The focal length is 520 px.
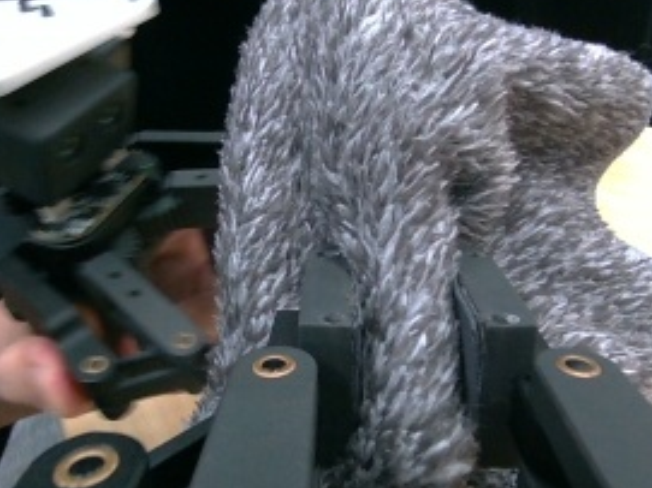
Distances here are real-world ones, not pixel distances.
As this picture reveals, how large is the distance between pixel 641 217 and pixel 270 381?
0.428 m

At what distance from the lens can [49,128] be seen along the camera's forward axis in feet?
0.476

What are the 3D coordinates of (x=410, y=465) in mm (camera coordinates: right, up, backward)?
(13, -33, -76)

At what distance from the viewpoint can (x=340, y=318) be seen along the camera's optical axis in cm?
7.8

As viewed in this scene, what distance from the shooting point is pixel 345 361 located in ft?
0.250

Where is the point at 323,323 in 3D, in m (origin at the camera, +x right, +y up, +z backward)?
(0.000, -0.012, -0.077)

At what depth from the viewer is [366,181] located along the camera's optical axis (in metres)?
0.091

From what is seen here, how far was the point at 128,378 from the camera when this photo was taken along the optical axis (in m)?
0.137

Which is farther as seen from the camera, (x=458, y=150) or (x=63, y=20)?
(x=63, y=20)

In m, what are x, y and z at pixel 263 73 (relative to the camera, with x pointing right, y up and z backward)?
(-0.012, 0.035, -0.107)

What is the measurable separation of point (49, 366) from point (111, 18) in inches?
3.93

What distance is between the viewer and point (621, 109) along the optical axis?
5.07 inches

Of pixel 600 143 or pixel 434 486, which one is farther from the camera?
pixel 600 143

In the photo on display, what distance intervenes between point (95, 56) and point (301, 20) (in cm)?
8.1

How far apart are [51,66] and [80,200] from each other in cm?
4.6

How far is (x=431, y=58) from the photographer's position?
0.096 metres

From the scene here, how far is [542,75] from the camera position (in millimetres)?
113

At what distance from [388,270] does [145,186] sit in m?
0.121

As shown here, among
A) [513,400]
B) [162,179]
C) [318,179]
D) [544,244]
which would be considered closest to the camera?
[513,400]

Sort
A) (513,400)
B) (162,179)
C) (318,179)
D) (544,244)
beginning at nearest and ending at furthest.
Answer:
(513,400)
(318,179)
(544,244)
(162,179)

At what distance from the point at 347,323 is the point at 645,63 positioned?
4.895 feet

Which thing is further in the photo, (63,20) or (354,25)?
(63,20)

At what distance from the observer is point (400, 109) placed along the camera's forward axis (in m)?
0.092
